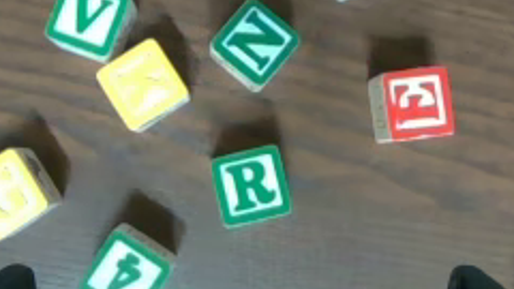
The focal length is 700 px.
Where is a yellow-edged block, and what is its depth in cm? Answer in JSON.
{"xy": [140, 82], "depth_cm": 30.2}
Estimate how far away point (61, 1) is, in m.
0.307
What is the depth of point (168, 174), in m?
0.327
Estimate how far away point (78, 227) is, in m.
0.322
